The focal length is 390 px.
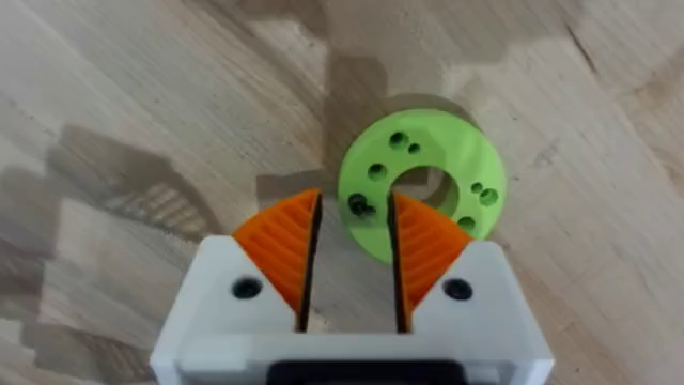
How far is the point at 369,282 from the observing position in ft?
0.82

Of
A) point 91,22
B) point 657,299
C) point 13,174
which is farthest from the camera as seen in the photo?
point 657,299

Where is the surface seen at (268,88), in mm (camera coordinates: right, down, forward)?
(-40, -51, 203)

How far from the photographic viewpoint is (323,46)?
0.20 metres

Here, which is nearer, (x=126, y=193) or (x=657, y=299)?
(x=126, y=193)

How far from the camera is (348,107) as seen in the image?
0.21 m

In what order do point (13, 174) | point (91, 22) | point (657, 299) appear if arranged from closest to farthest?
1. point (91, 22)
2. point (13, 174)
3. point (657, 299)

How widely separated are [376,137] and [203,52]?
0.316 ft

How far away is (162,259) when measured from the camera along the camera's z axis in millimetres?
240

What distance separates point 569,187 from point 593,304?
93 mm

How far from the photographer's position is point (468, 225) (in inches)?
8.85

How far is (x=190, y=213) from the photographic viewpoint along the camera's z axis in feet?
0.75

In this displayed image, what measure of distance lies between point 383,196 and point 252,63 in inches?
3.84

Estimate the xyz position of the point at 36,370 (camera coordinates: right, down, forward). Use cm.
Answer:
(-21.7, 12.9, 27.4)

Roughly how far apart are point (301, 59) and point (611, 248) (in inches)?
8.69

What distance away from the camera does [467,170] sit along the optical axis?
0.20 m

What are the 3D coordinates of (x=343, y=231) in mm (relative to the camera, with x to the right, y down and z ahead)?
(-2, 27, 236)

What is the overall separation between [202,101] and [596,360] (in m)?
0.32

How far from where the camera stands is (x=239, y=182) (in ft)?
0.73

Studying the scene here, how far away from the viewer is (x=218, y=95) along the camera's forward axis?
0.20 meters

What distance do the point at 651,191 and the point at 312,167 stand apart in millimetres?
201

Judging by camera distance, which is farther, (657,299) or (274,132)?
(657,299)

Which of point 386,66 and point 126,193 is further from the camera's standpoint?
point 126,193
